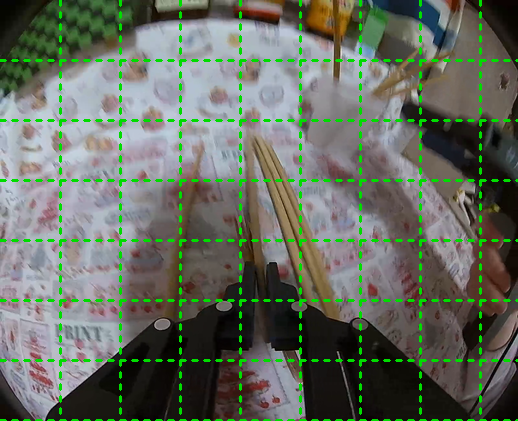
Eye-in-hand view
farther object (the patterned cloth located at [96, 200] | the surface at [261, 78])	The surface at [261, 78]
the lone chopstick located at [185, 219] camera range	15.6cm
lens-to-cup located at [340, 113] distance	20.1cm
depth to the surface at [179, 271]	13.0cm
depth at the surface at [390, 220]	19.7cm
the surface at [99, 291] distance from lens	10.5cm
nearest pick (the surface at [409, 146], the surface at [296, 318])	The surface at [296, 318]
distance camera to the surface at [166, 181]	17.8cm
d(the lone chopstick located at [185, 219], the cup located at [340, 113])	20.7cm
